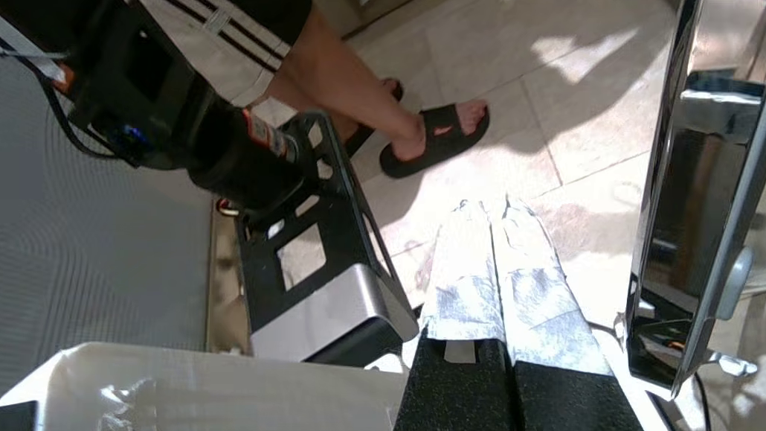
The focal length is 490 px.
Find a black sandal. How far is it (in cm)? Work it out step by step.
Location: (445, 144)
Endpoints: (422, 110), (444, 160)
Span in pixels = √((444 − 422)² + (160 − 110)²) = 55 px
Actual span ≈ 14.5 cm
Depth = focal length × actual span ÷ span in pixels = 490 × 14.5 ÷ 55 = 129.2 cm
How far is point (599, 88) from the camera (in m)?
1.23
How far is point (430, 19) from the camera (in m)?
1.69
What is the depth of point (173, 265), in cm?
147.1
